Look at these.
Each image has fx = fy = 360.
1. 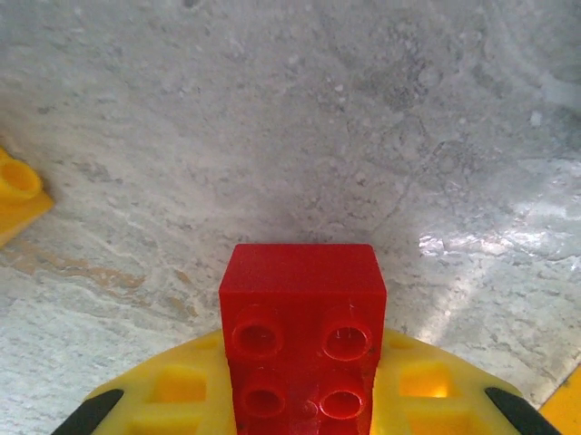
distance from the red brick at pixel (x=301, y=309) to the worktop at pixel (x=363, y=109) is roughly 4 cm
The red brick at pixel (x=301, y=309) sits 7 cm from the camera.
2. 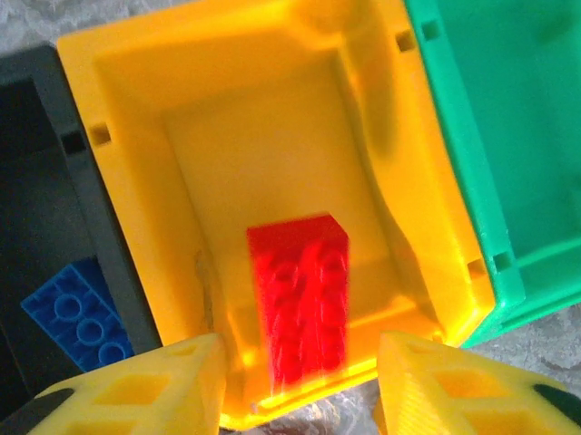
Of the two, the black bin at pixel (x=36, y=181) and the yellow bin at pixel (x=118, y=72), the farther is the black bin.
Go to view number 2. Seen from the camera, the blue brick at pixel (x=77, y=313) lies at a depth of 16 cm.
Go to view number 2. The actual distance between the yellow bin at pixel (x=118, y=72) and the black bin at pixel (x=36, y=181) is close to 10 cm.
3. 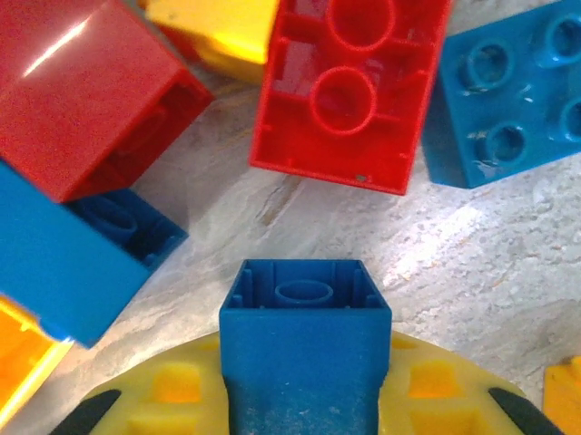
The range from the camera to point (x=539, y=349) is 11 cm.
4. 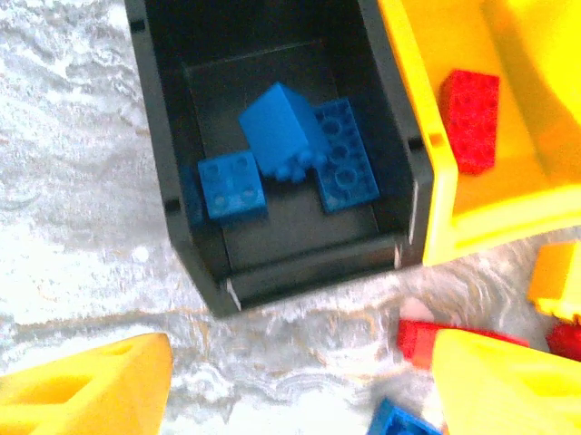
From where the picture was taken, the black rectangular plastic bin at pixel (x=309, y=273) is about 19 cm away.
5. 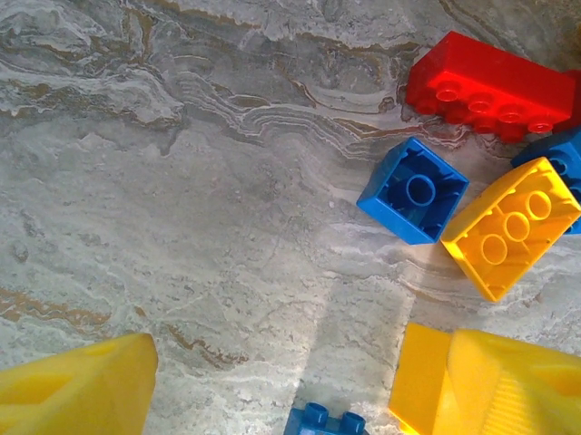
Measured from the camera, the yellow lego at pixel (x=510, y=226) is 16 cm away.
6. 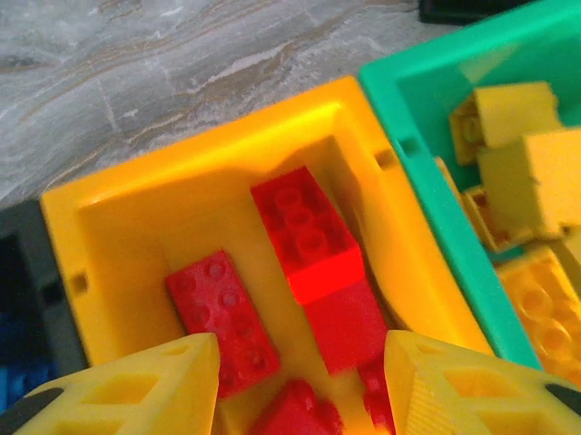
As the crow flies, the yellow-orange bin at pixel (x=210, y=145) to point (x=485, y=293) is 11 cm.
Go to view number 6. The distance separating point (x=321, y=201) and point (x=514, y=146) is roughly 9 cm.
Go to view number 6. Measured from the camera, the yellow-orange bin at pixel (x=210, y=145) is 13 cm away.
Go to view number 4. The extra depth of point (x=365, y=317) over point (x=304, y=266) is 4 cm.
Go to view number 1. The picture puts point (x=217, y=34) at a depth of 7 cm.
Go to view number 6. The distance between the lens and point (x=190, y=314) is 17 cm.
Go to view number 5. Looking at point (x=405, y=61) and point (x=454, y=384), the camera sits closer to point (x=454, y=384).
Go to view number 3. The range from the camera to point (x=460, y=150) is 8 cm.
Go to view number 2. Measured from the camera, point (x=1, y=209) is 19 cm away.
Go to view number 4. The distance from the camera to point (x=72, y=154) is 24 cm.
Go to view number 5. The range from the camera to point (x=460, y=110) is 16 cm.
